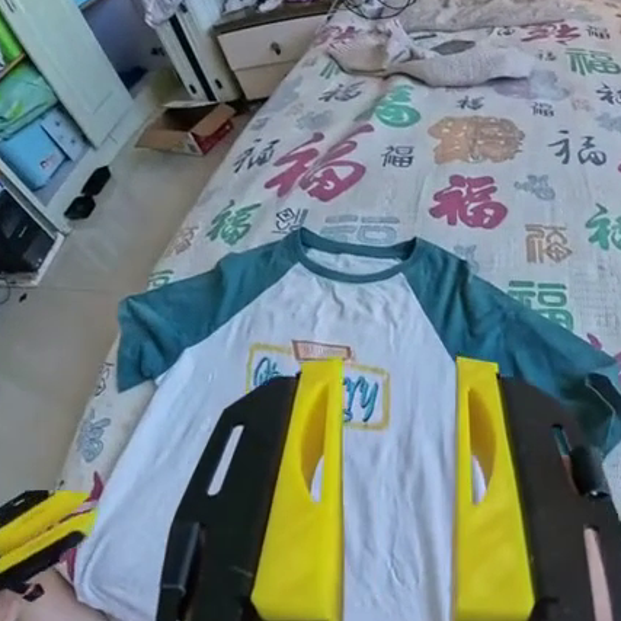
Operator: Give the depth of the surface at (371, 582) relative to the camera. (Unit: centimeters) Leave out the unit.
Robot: 35.2
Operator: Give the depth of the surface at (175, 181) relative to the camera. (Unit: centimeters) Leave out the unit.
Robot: 170.3
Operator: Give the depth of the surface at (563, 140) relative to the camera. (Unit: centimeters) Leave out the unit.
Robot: 59.9
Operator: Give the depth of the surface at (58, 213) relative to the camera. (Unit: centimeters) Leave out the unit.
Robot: 180.0
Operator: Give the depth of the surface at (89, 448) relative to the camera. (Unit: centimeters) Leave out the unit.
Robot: 55.1
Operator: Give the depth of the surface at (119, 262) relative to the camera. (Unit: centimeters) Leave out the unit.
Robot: 154.3
